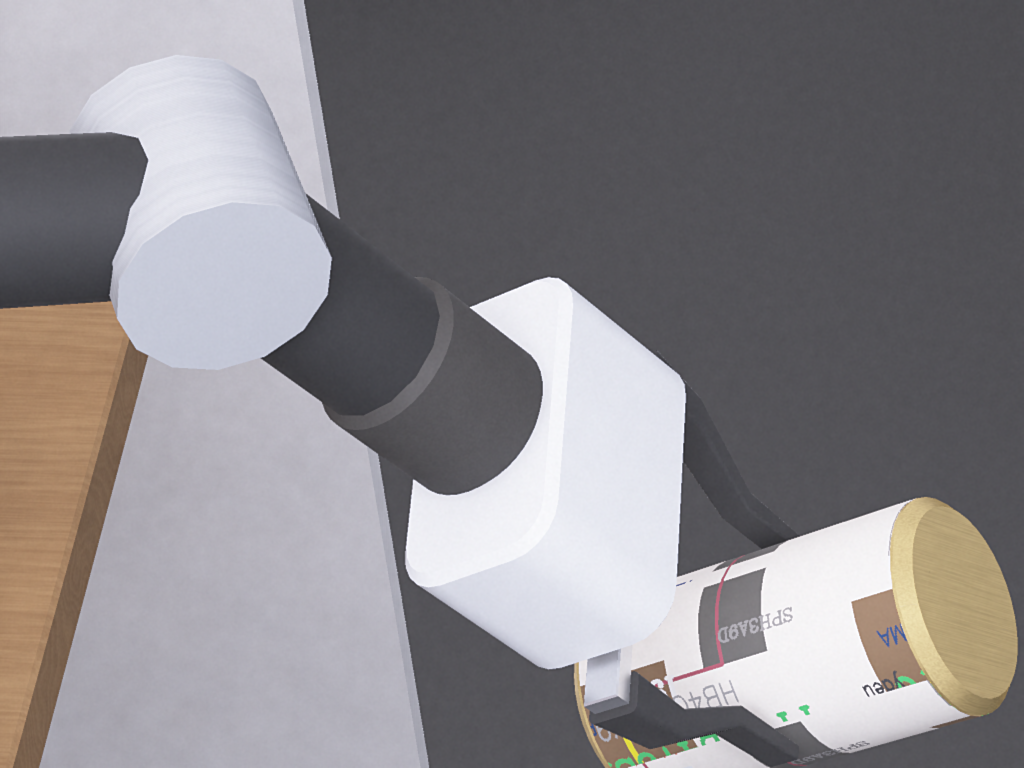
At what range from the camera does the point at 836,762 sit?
218.0 cm

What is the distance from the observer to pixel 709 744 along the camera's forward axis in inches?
36.52

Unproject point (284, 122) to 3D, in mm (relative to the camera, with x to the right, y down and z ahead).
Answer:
(-110, -126, 1499)

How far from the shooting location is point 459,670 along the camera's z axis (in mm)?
2264

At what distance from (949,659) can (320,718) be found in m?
0.99

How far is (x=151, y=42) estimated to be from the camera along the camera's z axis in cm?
147.2

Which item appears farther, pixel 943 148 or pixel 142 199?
pixel 943 148

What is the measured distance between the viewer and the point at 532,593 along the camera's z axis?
83.2 cm

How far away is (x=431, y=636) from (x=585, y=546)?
1472mm

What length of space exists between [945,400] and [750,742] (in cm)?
153.0

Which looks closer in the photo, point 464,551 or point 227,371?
point 464,551

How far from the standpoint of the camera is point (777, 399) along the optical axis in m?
2.42

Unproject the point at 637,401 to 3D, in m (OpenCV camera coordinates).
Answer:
(0.035, 0.005, 0.864)

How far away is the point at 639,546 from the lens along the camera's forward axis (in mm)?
842

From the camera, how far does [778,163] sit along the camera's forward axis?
2.61 meters

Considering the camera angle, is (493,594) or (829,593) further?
(829,593)

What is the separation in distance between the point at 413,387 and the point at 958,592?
19.5 cm
